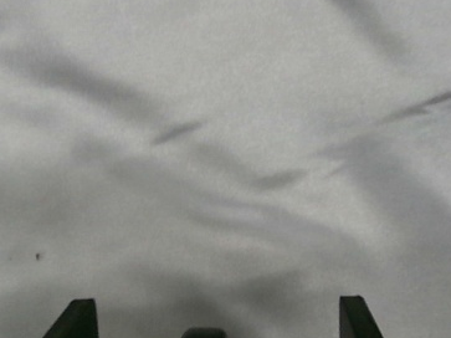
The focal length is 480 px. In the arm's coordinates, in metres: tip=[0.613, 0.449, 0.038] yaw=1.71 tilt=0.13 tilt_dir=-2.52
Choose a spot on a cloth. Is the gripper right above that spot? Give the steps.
Cloth: at (232, 82)
Where the gripper would land: (230, 277)
Gap right in the image ≈ 0.002 m
Gap up in the image ≈ 0.081 m
Image right, in the arm's axes = (cos(yaw), sin(yaw)) = (cos(1.71), sin(1.71)) = (-0.139, 0.990)
Image up, in the arm's axes = (-sin(yaw), cos(yaw)) = (-0.990, -0.139)
Move = gap right × image right + gap up × image up = 0.002 × (-0.139, 0.990) + 0.081 × (-0.990, -0.139) = (-0.080, -0.009) m
Target = tip + move = (0.613, 0.449) + (-0.080, -0.009) = (0.533, 0.440) m
Length of the move = √((-0.080)² + (-0.009)²) = 0.081 m
Lined up (within 0.02 m)? 0.081 ≥ 0.02, so no
